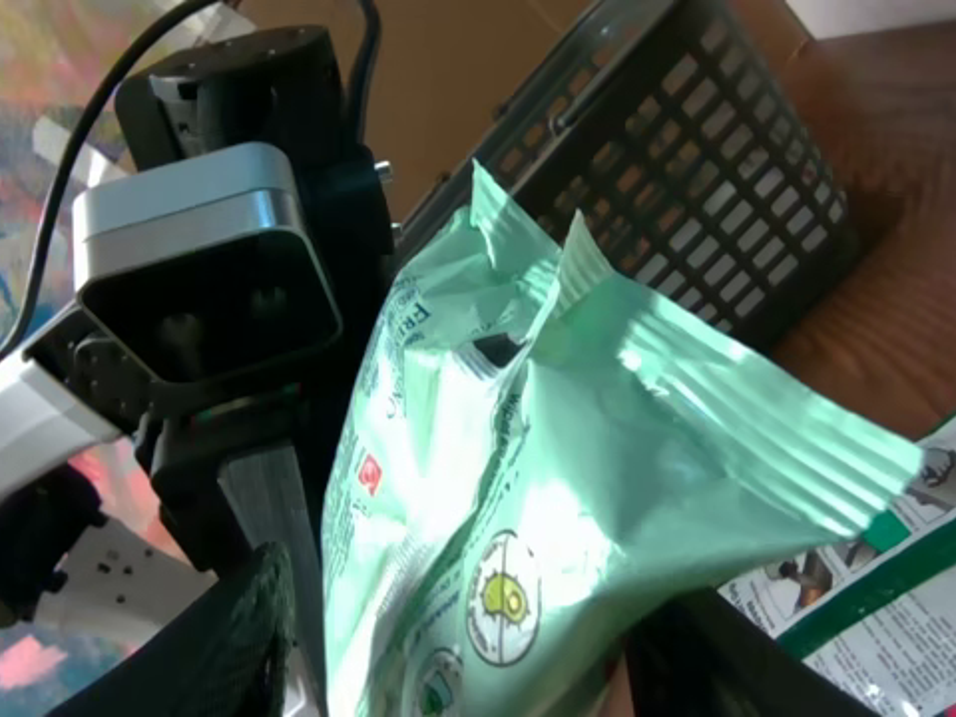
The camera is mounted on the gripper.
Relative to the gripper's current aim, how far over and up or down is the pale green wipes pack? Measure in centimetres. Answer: 1.5 centimeters to the right, 3.4 centimeters up
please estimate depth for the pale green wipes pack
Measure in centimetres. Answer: 6.6 centimeters
